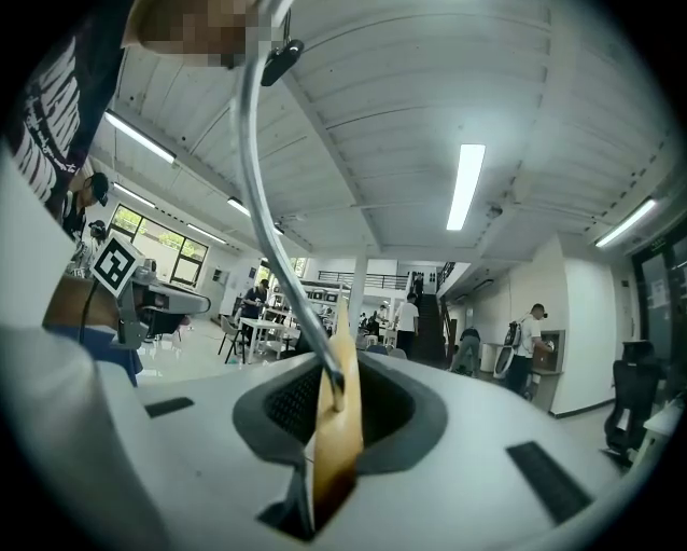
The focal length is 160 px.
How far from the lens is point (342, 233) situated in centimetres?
329.4

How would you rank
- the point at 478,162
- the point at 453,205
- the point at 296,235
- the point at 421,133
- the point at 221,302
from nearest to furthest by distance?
1. the point at 478,162
2. the point at 421,133
3. the point at 453,205
4. the point at 296,235
5. the point at 221,302

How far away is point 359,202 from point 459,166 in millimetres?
1309

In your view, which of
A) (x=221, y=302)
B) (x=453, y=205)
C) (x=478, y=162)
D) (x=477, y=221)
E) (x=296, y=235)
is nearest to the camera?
(x=478, y=162)

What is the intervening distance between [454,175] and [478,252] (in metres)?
1.924

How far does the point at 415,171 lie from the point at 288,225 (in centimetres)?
272.2

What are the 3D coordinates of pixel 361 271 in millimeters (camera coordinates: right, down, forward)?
(389, -94, 3537)

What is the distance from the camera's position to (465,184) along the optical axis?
1095 millimetres

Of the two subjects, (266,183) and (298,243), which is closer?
(266,183)

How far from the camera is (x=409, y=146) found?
4.095 ft

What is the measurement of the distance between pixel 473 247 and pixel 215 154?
452.8 centimetres

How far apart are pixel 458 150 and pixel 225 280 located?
6.650 m

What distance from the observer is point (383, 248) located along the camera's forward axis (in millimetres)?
3460

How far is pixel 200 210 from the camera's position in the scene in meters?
2.973

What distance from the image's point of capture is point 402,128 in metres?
1.098

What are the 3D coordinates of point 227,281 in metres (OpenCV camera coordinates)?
(-4.085, 0.239, 5.034)

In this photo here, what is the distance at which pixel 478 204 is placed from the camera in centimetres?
166.3

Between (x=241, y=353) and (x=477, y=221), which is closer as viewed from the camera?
(x=477, y=221)

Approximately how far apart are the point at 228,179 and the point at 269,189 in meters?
0.707

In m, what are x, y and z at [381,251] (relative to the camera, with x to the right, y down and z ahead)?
(0.825, -0.511, 3.427)

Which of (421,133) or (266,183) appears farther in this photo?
(266,183)

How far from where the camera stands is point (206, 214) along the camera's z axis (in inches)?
122.45

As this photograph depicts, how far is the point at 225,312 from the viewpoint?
16.276 ft
